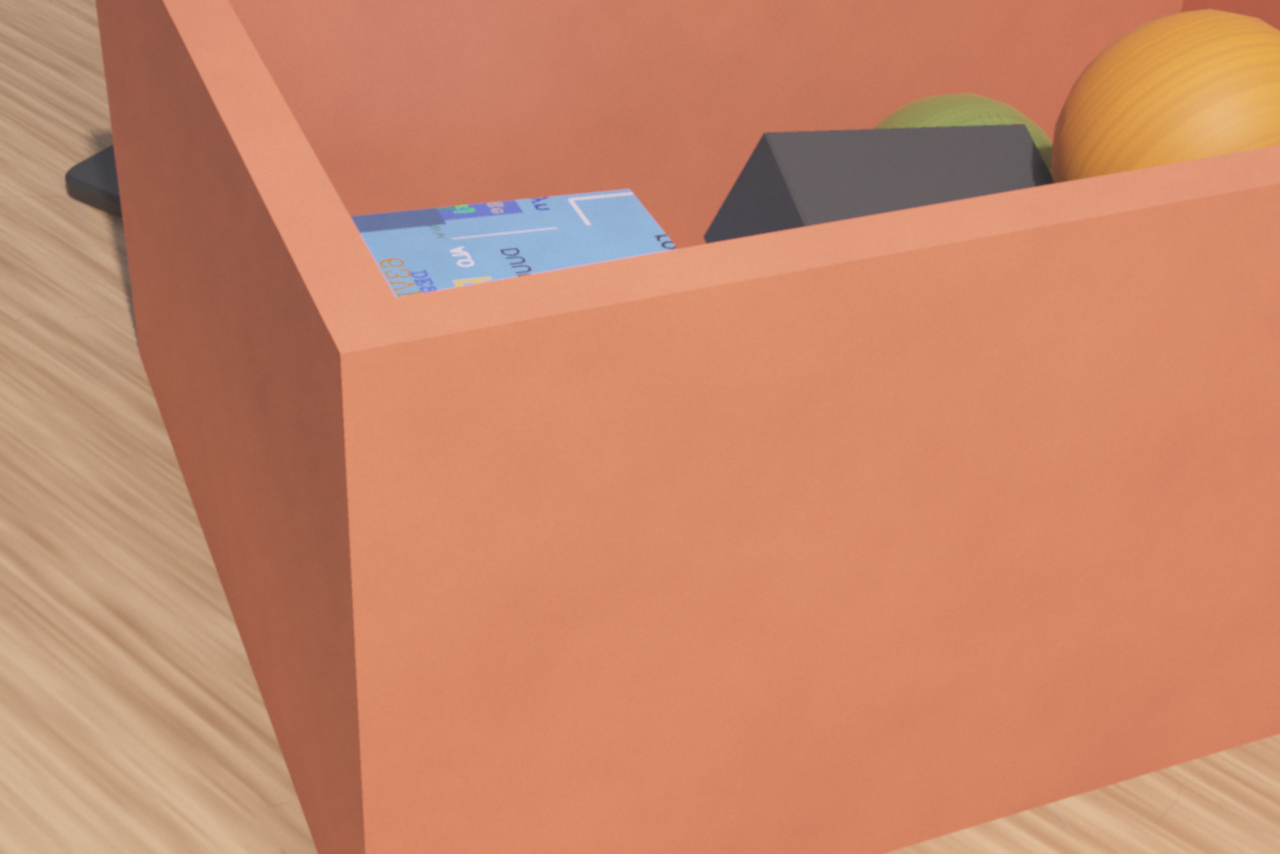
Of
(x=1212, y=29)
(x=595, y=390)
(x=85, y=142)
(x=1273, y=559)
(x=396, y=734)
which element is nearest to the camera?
(x=595, y=390)

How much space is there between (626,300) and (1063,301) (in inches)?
3.68

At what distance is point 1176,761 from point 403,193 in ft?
0.923

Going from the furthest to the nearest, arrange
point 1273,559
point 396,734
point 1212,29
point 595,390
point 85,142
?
point 85,142
point 1212,29
point 1273,559
point 396,734
point 595,390

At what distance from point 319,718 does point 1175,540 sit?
19.2 centimetres

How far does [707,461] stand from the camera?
352 millimetres

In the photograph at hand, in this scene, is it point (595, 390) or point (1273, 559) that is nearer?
point (595, 390)

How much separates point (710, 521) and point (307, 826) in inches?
5.76

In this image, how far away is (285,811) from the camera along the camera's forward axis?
450 millimetres

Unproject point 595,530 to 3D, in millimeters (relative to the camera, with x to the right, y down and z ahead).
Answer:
(-8, 19, 351)

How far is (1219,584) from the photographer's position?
44.0 centimetres

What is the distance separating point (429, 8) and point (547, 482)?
0.254 m

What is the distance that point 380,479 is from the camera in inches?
12.76

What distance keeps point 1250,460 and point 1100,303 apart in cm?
7.3

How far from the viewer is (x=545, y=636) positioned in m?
0.362

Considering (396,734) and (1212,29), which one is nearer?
(396,734)

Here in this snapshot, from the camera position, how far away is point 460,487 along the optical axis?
33.2 cm

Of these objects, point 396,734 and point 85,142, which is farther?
point 85,142

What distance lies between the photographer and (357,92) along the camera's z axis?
558 millimetres

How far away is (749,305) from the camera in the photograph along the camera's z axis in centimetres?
33.4

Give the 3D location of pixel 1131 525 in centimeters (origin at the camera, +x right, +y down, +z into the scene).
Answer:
(10.7, 2.1, 41.4)

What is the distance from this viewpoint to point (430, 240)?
53.7 cm

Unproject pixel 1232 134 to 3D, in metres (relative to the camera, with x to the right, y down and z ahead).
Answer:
(0.146, -0.072, 0.469)
